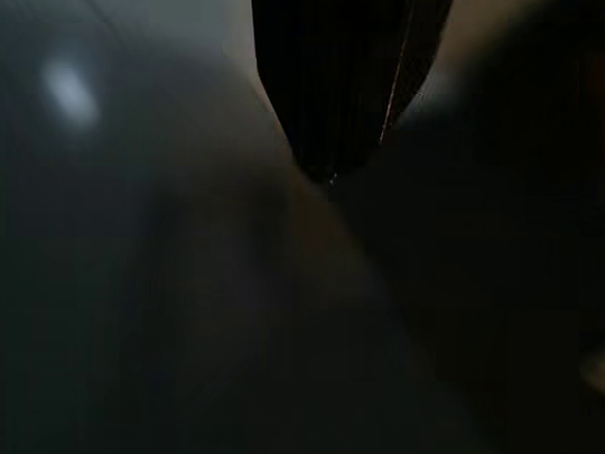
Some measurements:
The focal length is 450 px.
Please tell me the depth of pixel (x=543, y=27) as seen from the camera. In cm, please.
86.5 cm
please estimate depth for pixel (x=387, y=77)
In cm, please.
7.6 cm
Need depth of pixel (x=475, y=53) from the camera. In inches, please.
33.5 in
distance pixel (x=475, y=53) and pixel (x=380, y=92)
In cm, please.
89.1 cm
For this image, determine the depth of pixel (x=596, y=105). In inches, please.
33.7 in
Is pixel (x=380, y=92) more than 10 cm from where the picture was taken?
nope
